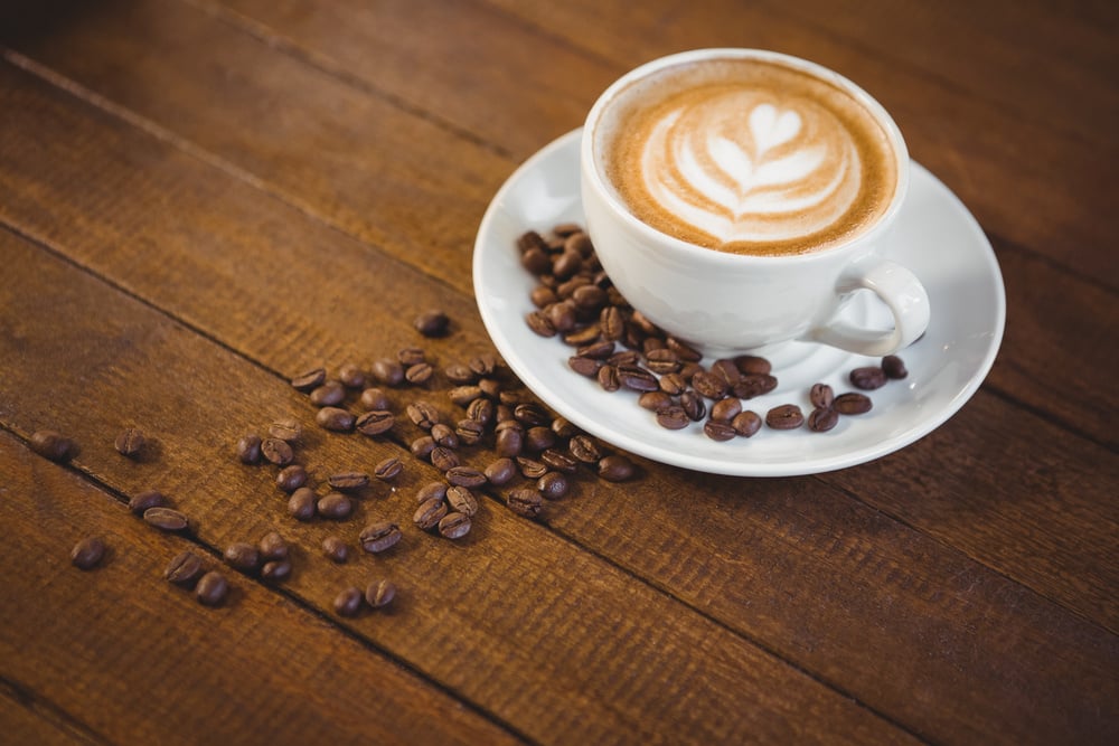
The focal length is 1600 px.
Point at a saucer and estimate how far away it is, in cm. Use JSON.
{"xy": [796, 362], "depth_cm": 48.0}
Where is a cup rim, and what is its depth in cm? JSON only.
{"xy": [741, 54], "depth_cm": 48.6}
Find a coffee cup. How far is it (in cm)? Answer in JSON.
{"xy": [748, 200], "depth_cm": 45.3}
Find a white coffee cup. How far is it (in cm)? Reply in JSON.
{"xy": [751, 281], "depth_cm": 43.3}
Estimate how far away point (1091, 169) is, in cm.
55.8
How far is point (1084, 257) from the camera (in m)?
0.53
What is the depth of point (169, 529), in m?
0.43
